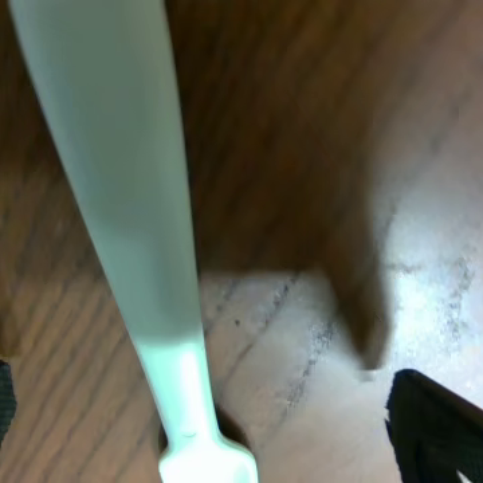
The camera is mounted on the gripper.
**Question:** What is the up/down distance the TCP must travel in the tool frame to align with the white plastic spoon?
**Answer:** 2.8 in up

